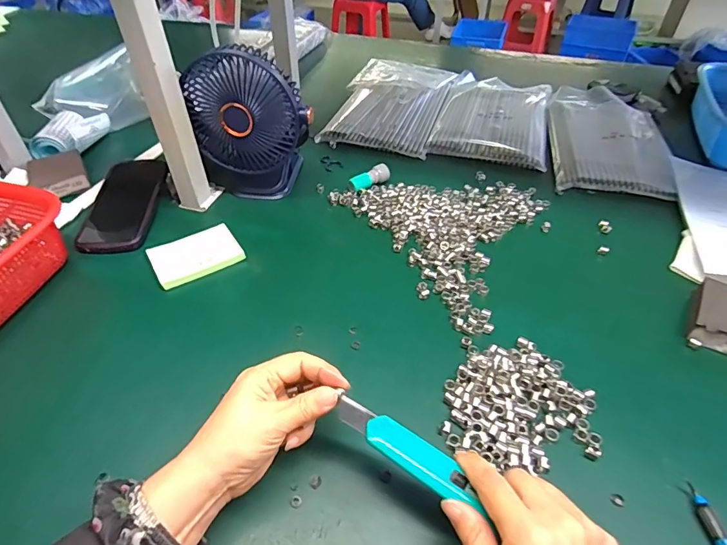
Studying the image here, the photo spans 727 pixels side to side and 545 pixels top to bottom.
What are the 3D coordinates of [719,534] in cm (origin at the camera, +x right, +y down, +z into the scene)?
(24.6, 18.1, 30.5)

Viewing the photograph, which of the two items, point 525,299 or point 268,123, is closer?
point 525,299

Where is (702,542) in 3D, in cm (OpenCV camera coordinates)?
(23.4, 18.7, 30.5)

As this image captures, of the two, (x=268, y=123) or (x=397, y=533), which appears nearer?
(x=397, y=533)

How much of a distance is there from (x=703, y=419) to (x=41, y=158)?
0.877 meters

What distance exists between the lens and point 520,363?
0.406 metres

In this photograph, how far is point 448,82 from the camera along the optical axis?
0.883m

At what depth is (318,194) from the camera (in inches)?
24.73

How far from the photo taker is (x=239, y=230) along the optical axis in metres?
0.573

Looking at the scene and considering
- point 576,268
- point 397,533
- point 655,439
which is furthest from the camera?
point 576,268

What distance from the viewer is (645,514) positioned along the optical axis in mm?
319

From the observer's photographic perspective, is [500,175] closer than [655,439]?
No

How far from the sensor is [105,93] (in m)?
0.782

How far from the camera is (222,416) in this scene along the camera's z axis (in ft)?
0.972

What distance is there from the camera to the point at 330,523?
0.316 m

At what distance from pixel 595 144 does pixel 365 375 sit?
0.562 metres

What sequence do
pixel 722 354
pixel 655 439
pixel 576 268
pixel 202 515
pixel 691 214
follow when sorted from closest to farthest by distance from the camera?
pixel 202 515, pixel 655 439, pixel 722 354, pixel 576 268, pixel 691 214

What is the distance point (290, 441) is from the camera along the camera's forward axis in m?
0.317

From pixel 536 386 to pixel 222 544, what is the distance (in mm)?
278

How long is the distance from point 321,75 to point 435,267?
2.694 feet

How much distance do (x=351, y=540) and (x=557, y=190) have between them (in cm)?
53.6

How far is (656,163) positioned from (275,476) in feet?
2.282

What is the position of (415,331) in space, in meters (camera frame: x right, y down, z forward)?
(0.053, 0.060, 0.449)
